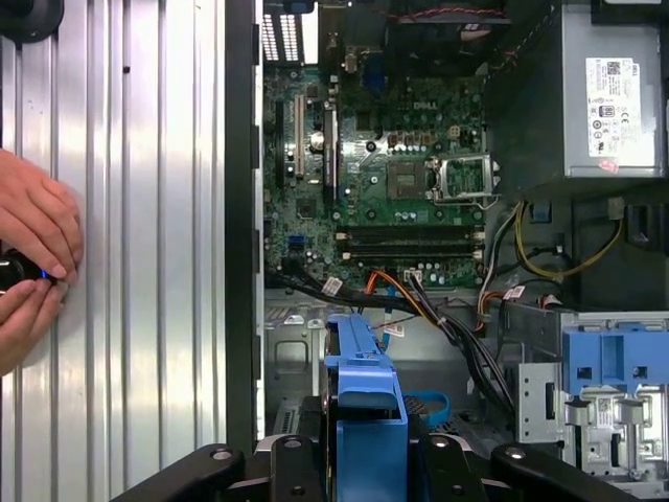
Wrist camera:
[INFO] closer to viewer the surface at column 191, row 380 vs the surface at column 619, row 426: the surface at column 619, row 426
[INFO] lens-to-motherboard near column 397, row 178 distance: 457 mm
[INFO] the surface at column 214, row 128 depth: 471 mm
[INFO] farther of the surface at column 379, row 425 and the surface at column 562, row 76: the surface at column 562, row 76
